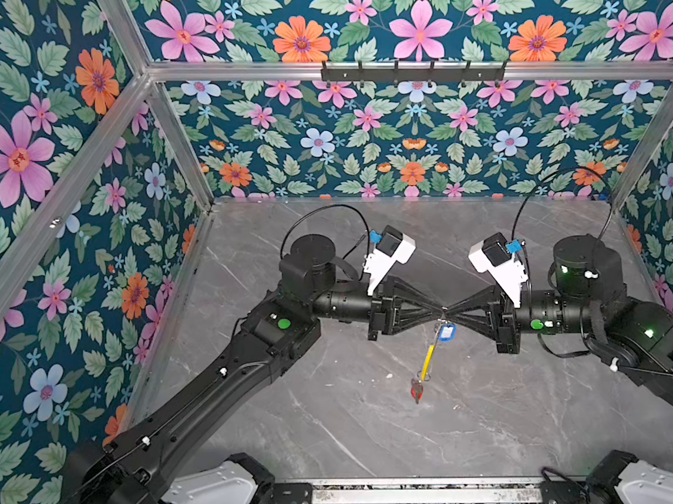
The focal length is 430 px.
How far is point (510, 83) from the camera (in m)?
0.997
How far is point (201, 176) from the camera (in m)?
1.196
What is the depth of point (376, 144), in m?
1.132
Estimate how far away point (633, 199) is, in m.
1.202
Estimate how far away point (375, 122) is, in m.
1.080
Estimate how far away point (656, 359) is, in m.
0.449
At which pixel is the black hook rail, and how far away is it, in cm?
(467, 73), 93.3 cm
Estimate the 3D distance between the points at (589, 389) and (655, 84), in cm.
70.8
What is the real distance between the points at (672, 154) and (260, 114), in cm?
100.7
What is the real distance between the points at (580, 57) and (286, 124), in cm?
69.9
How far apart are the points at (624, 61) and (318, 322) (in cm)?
87.9
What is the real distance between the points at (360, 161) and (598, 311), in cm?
80.8
